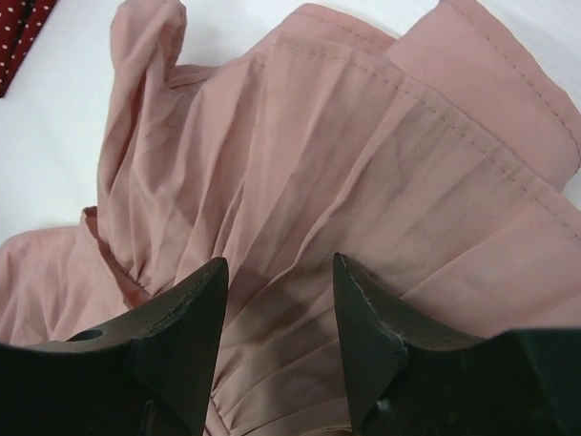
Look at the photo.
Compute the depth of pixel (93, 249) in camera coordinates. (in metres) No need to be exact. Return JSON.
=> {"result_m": 0.20}
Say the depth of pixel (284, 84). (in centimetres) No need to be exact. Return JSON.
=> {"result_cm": 14}
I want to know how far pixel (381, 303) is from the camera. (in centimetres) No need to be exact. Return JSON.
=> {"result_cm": 9}
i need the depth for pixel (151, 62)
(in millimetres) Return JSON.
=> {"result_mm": 177}
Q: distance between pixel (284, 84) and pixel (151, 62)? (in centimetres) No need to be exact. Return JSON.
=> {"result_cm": 8}
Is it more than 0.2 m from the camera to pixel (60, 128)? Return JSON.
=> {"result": true}
